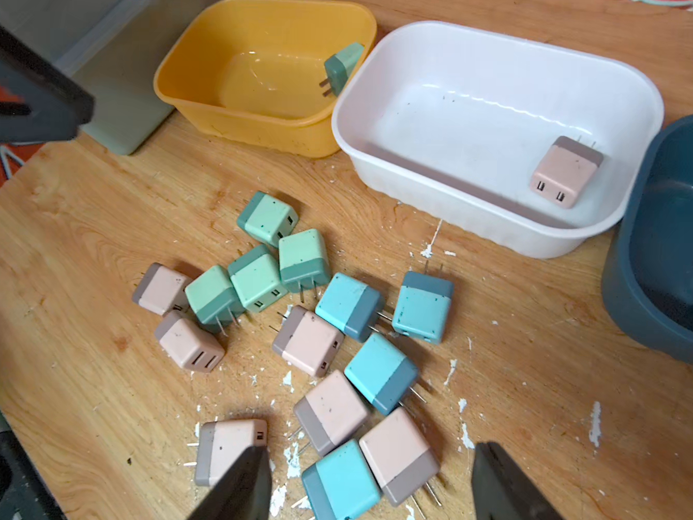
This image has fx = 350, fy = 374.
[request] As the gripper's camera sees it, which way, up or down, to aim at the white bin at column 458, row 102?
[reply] Up in the wrist-cam view.
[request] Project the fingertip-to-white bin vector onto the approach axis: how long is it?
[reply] Close to 34.8 centimetres.
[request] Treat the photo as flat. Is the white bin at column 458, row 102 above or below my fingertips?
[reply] In the photo, the white bin at column 458, row 102 is above the fingertips.
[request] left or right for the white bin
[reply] Right, as far as I can tell.
